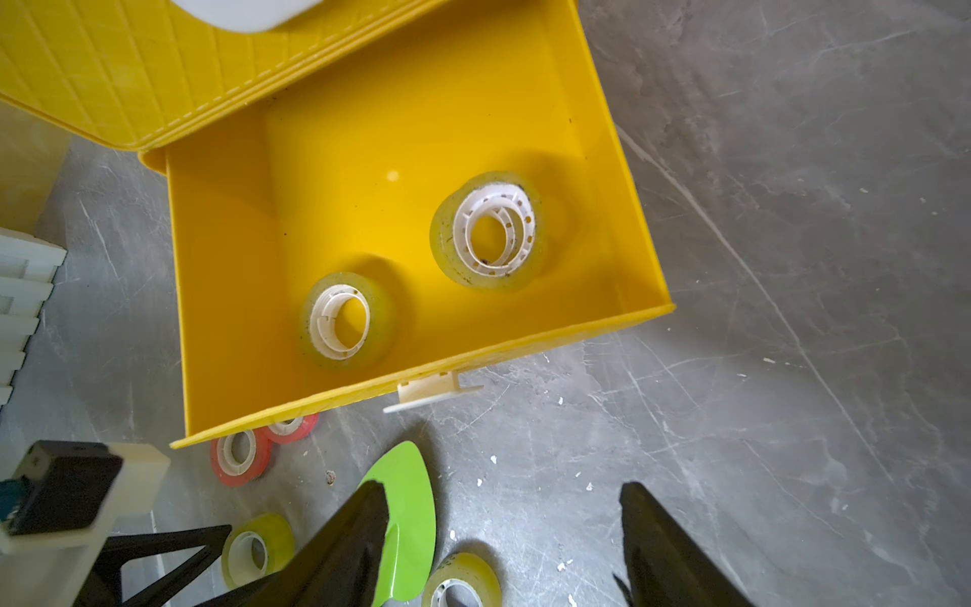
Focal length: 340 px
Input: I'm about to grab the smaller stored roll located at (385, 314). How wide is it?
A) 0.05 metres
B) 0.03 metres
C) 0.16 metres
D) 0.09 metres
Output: A
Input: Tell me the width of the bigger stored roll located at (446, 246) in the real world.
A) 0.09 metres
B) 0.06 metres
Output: B
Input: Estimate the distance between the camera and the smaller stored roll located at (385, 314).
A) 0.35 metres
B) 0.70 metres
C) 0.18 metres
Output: C
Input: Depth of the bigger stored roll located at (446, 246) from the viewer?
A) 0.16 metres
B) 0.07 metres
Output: A
